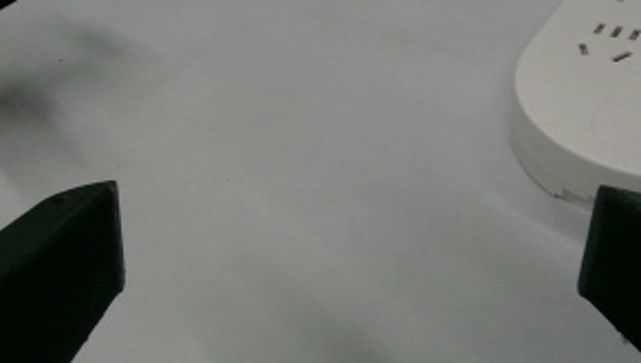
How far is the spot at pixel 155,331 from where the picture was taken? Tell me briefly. The depth is 19.8 cm.
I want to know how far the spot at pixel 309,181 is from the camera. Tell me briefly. Close to 22.5 cm.
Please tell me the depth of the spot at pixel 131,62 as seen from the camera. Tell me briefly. It's about 34.1 cm away.
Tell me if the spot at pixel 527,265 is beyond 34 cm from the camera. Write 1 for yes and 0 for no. 0
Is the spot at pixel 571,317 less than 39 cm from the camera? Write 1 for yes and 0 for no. 1
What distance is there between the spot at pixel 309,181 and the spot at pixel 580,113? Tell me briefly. Estimated: 11.4 cm.
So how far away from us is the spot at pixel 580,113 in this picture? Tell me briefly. The depth is 17.1 cm.
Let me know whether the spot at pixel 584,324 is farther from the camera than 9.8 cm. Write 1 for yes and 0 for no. 1
